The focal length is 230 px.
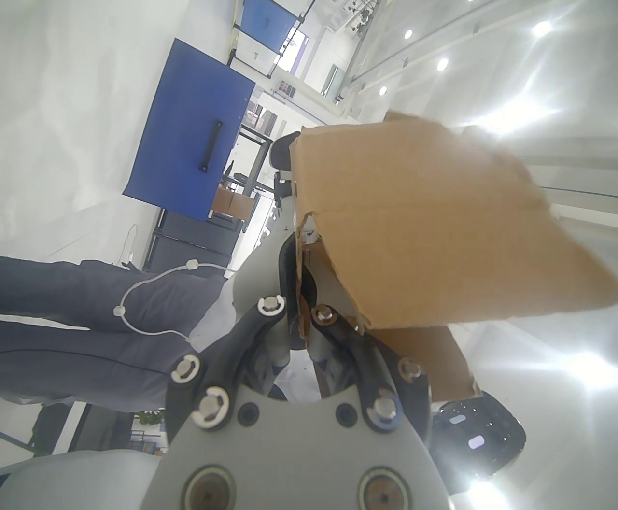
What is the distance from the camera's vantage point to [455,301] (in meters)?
0.074

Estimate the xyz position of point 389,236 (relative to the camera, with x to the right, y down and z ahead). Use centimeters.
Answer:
(3.3, -0.7, 8.6)

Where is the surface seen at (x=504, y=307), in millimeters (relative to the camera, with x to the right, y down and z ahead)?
(67, 17, 73)

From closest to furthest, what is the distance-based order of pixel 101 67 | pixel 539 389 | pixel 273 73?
pixel 101 67
pixel 539 389
pixel 273 73

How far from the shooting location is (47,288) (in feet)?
2.138

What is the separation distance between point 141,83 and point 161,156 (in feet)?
0.617

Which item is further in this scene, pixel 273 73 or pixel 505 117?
pixel 273 73

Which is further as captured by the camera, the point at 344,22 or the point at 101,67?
the point at 344,22

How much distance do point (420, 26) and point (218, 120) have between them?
6250mm

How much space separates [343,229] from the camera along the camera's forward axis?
0.088 m

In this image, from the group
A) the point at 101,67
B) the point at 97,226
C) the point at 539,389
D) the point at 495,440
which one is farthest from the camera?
the point at 539,389

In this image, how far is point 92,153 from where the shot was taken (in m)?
0.323

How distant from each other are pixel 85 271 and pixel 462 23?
5969mm

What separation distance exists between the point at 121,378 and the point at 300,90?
628.2 centimetres

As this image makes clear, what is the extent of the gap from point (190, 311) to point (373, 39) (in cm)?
700.2

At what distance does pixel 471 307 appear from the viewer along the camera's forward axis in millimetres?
73

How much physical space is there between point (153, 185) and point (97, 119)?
29.2 centimetres

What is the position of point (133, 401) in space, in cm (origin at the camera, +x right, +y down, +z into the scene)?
(-48.3, 42.4, 63.9)

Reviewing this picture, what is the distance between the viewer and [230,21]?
3.835m

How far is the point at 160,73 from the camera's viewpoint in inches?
17.93

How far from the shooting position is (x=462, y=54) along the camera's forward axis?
151.18 inches

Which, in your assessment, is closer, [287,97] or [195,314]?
[195,314]

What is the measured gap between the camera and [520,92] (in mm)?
3253
